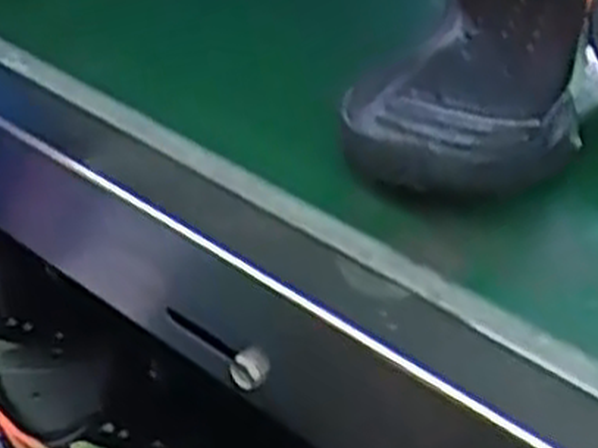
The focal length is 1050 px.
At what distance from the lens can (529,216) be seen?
484 mm

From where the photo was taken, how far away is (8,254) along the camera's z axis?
0.823 metres

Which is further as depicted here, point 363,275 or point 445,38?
point 445,38

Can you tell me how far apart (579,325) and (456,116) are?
0.122 metres

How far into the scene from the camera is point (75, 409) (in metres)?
0.780

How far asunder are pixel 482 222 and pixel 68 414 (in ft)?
1.391

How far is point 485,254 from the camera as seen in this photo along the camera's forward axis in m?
0.465

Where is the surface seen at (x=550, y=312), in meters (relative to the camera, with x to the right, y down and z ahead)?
(0.107, 0.038, 0.451)

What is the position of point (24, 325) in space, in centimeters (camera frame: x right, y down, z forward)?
(-23.0, 8.5, 86.3)

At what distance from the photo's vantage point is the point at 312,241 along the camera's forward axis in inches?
18.33

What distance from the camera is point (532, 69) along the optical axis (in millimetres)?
571

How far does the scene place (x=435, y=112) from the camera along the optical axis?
0.521 m

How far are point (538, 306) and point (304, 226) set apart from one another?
105 millimetres

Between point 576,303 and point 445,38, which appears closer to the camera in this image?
point 576,303

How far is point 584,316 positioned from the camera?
451mm

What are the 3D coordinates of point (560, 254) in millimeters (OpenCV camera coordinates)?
(116, 14, 471)

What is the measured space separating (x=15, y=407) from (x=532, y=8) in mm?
467

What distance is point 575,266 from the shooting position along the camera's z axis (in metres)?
0.468

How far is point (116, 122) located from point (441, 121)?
15.9cm
